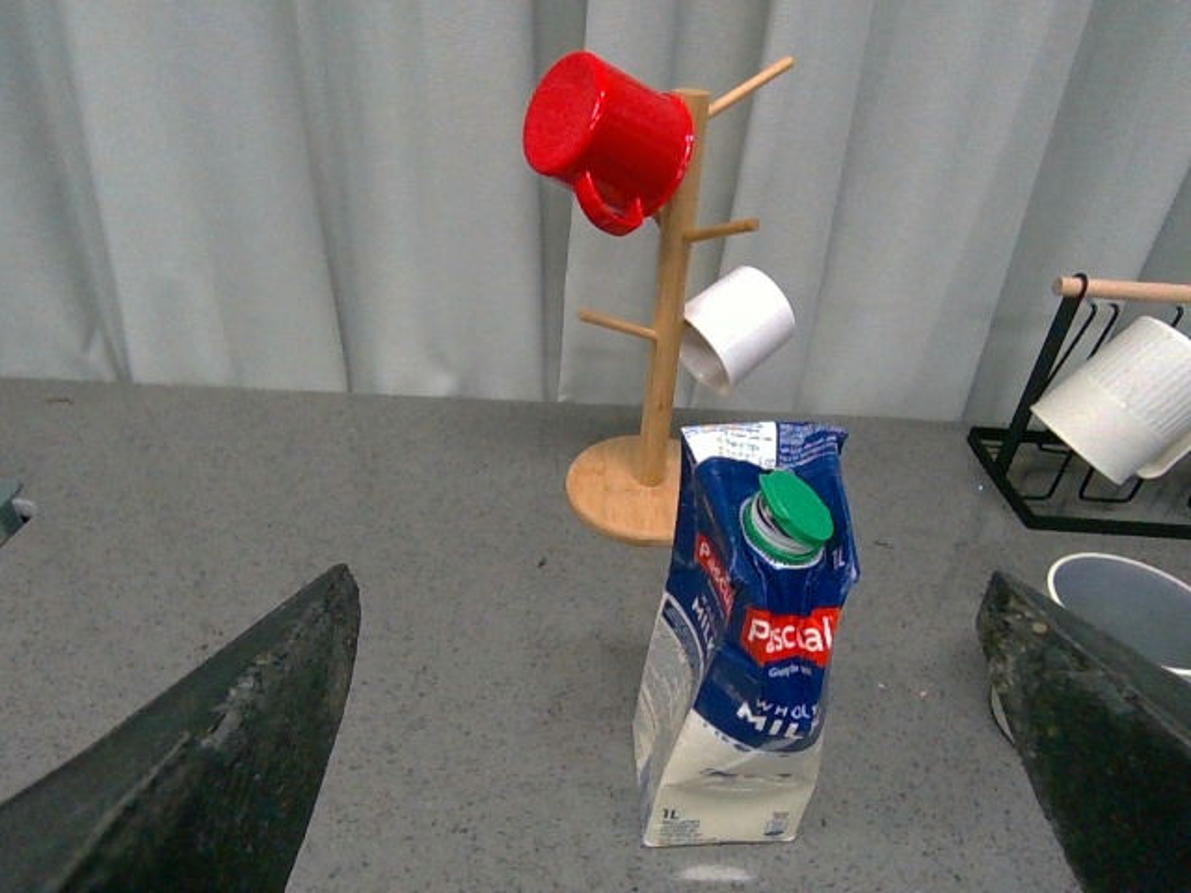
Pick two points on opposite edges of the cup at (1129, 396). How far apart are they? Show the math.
Actual size ≈ 9.8 cm
Edge pixels: (1093, 356), (1181, 454)
Size in the image = √((1181 - 1093)² + (454 - 356)²) = 132 px
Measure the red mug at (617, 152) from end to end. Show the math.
Actual size ≈ 9.4 cm
Edge pixels: (527, 107), (680, 183)
Size in the image = √((680 - 527)² + (183 - 107)²) = 171 px
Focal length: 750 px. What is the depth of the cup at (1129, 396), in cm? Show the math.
Depth = focal length × actual size / size in the image = 750 × 9.8 / 132 = 55.7 cm
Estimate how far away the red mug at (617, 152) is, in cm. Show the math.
Depth = focal length × actual size / size in the image = 750 × 9.4 / 171 = 41.2 cm
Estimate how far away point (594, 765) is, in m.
0.388
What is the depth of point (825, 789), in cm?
38.4
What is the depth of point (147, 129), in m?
0.568
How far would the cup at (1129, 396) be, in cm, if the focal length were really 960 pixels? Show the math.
Depth = focal length × actual size / size in the image = 960 × 9.8 / 132 = 71.3 cm
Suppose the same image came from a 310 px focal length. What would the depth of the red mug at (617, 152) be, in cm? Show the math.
Depth = focal length × actual size / size in the image = 310 × 9.4 / 171 = 17.0 cm
